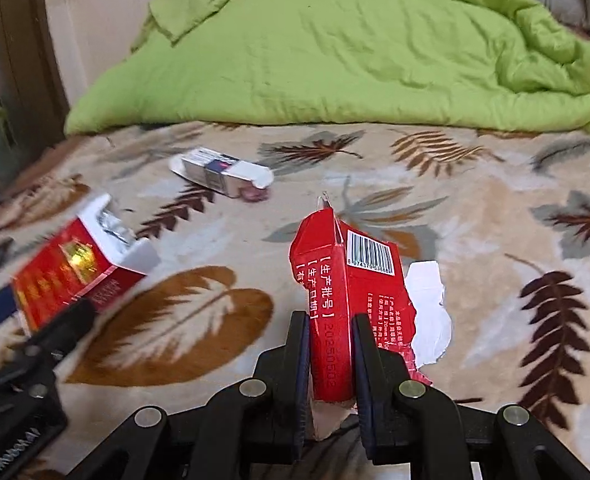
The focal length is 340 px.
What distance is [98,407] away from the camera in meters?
0.18

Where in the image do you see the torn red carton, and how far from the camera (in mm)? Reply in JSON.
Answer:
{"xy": [349, 289], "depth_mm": 118}

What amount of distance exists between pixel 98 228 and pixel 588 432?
0.31m

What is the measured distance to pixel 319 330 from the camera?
0.378 feet

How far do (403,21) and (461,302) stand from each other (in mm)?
563

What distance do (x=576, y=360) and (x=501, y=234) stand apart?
141 mm

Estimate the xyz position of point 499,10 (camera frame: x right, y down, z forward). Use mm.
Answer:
(414, -481, 498)

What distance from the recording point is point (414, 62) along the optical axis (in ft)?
1.71

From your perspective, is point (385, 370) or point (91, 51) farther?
point (91, 51)

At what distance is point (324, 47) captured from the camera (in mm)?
549

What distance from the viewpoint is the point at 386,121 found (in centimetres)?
49.8

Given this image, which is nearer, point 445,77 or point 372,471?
point 372,471

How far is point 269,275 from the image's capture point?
273 mm

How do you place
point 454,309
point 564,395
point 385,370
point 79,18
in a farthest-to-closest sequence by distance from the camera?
point 79,18 > point 454,309 > point 564,395 > point 385,370

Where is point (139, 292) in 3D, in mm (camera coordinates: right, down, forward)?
(-134, 45, 271)

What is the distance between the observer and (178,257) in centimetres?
30.6

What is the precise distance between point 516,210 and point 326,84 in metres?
0.37

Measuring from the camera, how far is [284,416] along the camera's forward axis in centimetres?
7.6
